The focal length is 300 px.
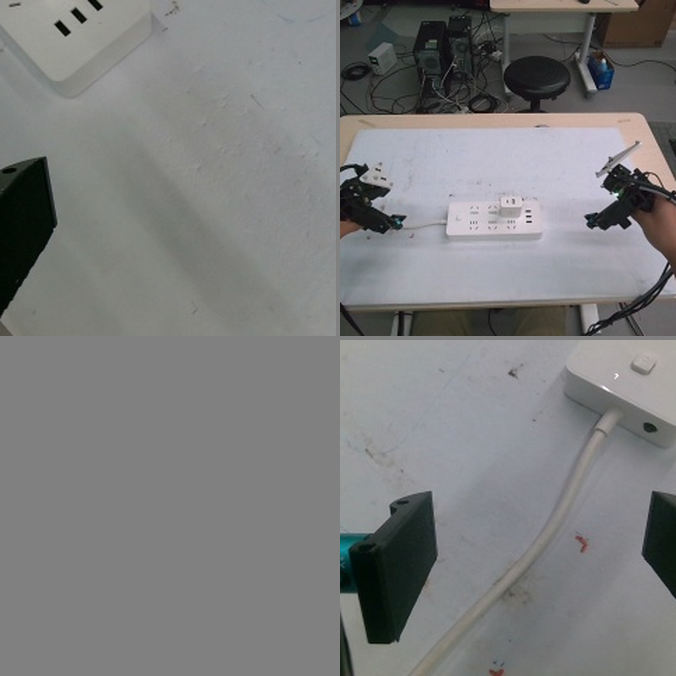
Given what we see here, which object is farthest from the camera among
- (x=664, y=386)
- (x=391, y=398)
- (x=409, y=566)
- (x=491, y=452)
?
(x=391, y=398)

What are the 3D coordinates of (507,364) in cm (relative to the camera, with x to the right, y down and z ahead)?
(-0.1, -11.0, 23.3)

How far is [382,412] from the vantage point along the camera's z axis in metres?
0.243

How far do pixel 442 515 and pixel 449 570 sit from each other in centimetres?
3.8

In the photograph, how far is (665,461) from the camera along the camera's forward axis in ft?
0.644

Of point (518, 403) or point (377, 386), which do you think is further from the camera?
point (377, 386)

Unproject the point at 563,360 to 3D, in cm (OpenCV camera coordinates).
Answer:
(4.1, -11.0, 22.5)

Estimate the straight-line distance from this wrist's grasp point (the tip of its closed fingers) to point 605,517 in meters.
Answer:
0.097

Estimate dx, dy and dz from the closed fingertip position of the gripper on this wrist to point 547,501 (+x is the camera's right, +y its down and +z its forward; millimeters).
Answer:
(15, -12, 91)

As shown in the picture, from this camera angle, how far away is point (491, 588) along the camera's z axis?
19.8 cm

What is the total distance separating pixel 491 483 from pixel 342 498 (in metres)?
0.117

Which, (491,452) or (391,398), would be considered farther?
(391,398)

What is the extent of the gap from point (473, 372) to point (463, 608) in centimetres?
17.5

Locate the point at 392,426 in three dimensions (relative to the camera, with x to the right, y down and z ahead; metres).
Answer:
(-0.090, -0.064, 0.239)

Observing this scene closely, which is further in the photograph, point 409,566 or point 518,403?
point 518,403

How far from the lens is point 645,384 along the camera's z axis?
179 millimetres

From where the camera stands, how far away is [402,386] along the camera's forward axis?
24.5cm

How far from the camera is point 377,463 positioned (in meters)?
0.234

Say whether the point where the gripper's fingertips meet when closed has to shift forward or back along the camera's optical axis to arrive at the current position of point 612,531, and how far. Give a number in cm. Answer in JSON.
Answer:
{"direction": "forward", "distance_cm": 8.0}

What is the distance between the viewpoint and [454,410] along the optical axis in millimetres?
232

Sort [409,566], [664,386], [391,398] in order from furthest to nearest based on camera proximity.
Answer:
[391,398], [664,386], [409,566]

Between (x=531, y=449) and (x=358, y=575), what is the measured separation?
0.160 metres

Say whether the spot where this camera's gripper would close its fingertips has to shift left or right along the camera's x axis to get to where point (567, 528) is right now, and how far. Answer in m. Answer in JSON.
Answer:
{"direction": "right", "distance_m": 0.027}

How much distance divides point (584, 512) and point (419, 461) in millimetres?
126

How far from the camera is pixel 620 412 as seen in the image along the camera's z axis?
19.1 centimetres

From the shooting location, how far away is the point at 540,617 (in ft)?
0.623

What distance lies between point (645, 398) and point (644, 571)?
0.343 ft
